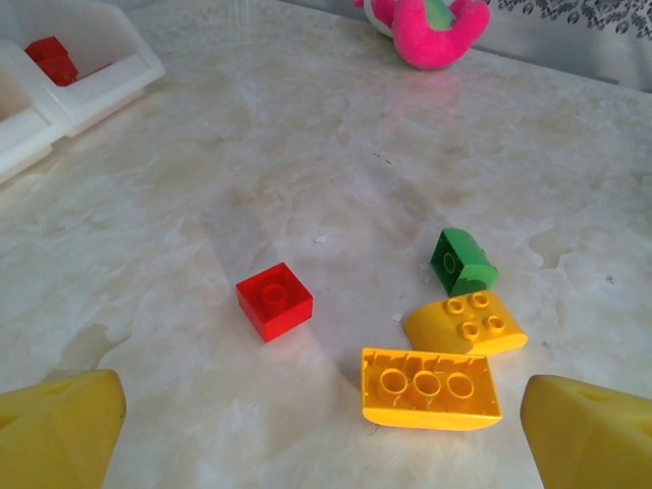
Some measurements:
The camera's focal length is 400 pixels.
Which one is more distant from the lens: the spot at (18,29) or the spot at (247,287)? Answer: spot at (18,29)
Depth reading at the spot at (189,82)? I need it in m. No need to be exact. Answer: 0.44
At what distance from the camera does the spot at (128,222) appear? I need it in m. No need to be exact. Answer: 0.29
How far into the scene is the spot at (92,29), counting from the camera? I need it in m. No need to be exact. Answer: 0.39
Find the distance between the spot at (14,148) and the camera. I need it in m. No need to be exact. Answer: 0.28
